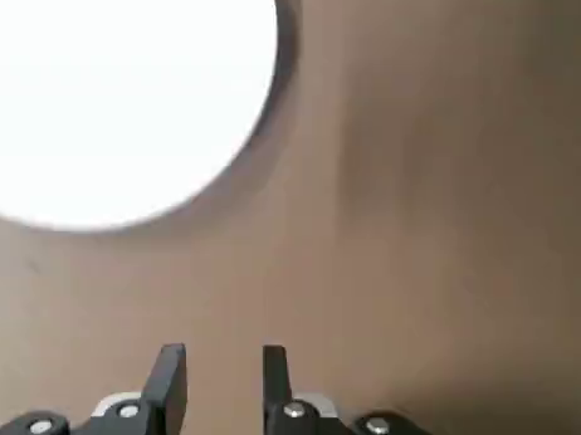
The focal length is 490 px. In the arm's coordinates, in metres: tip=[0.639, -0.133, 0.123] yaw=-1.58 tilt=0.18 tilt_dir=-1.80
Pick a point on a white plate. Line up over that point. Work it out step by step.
White plate: pixel (93, 44)
Going straight down, the gripper lands at: (201, 264)
Offset right in the picture ≈ -0.050 m
Offset up in the picture ≈ 0.117 m
Picture right, in the arm's axes = (cos(yaw), sin(yaw)) = (cos(-1.58), sin(-1.58)) = (-0.009, -1.000)
Picture up, in the arm's axes = (-sin(yaw), cos(yaw)) = (1.000, -0.009)
Move = offset right · picture right + offset up · picture up = -0.050 · (-0.009, -1.000) + 0.117 · (1.000, -0.009) = (0.117, 0.049) m
Goal = tip + move = (0.639, -0.133) + (0.117, 0.049) = (0.756, -0.084) m
Length of the move = √(0.117² + 0.049²) = 0.127 m
Lined up already (within 0.02 m)? 0.127 ≥ 0.02, so no
